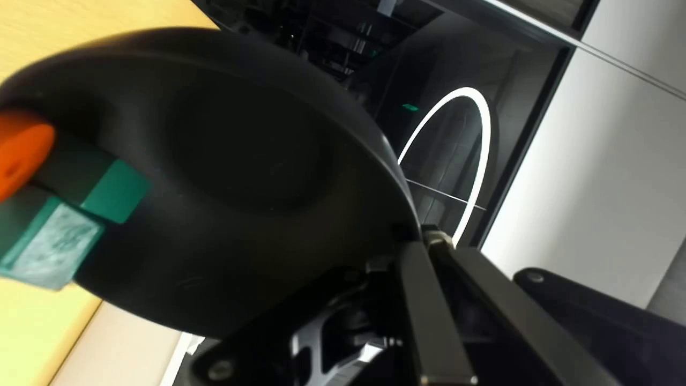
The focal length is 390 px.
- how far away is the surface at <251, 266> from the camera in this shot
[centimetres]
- Close to 23.0 cm.
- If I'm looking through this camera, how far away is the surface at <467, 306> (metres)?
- 0.120 m or so.
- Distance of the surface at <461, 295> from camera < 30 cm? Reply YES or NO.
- YES.
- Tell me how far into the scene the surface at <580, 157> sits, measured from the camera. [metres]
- The surface at <580, 157> sits about 2.577 m away.
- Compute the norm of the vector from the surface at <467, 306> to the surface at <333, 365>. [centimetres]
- I'd say 4.4 cm.
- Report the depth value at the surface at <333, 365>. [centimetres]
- Around 11.2 cm.
